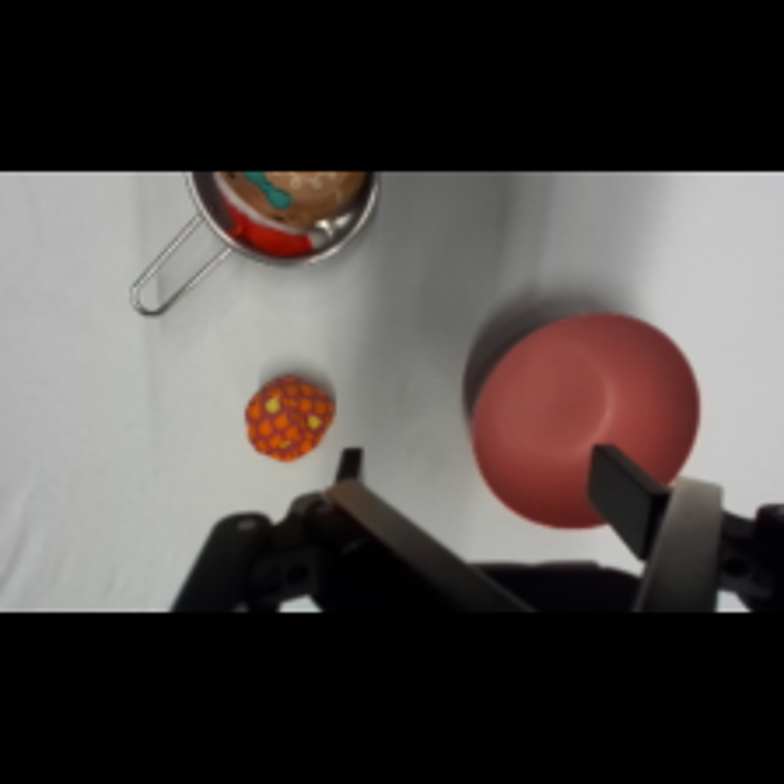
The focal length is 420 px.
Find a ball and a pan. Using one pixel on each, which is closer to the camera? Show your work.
Ball: at (288, 418), depth ≈ 33.1 cm
Pan: at (218, 229), depth ≈ 29.9 cm
Depths: 29.9 < 33.1
Answer: pan
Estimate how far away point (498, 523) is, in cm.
41.6
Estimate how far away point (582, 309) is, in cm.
36.5
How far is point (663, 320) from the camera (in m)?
0.37
